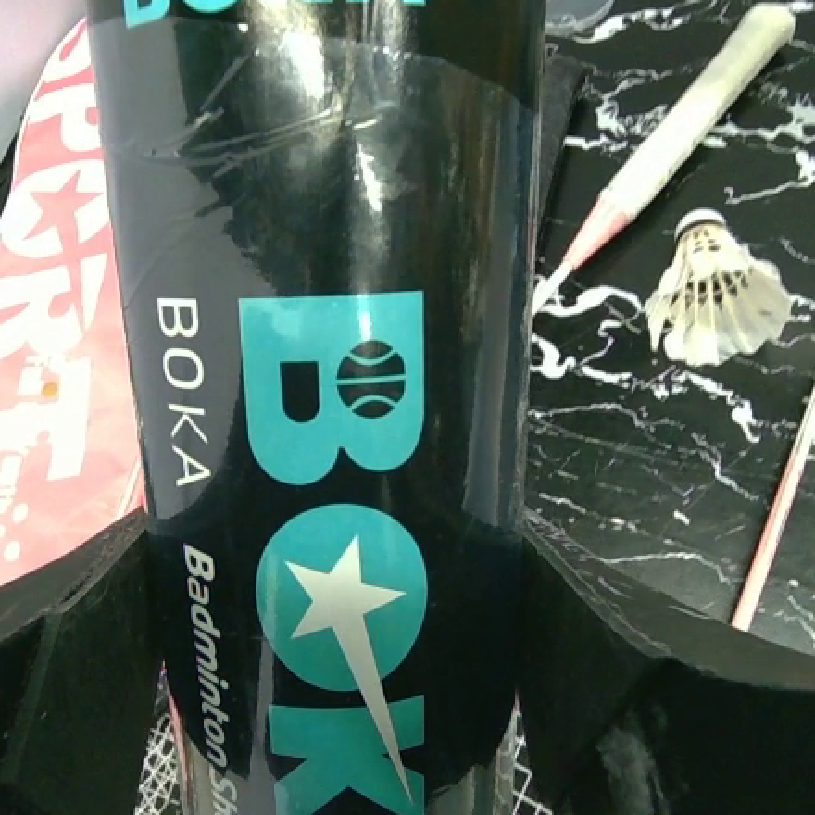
Input: What depth would a depth sensor at the camera report for the dark BOKA tube located at (317, 141)?
Options: 0.083 m | 0.183 m | 0.402 m
Output: 0.083 m
Input: What depth would a depth sensor at the camera report for the shuttlecock located at (721, 302)?
Options: 0.361 m | 0.135 m | 0.221 m
Output: 0.361 m
Input: Please work out how wide the shuttlecock located at (721, 302) is.
Options: 0.062 m | 0.037 m
Output: 0.062 m
Input: Distance between the shuttlecock located at (721, 302) and the dark BOKA tube located at (317, 141) please
Options: 0.338 m | 0.601 m
Output: 0.338 m
